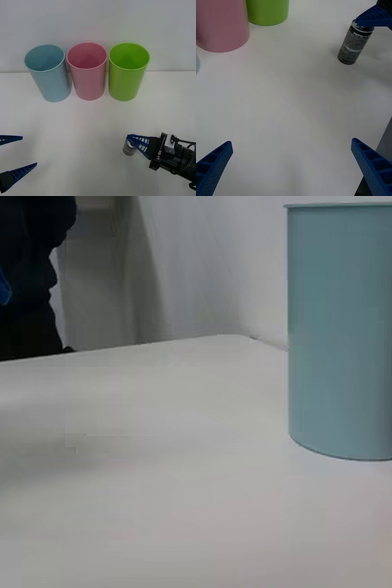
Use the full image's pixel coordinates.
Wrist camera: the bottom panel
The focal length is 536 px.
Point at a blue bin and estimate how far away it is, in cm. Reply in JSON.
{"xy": [349, 332], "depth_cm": 44.7}
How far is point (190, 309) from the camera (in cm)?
125.3
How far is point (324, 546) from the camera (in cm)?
37.3
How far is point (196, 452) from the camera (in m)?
0.52
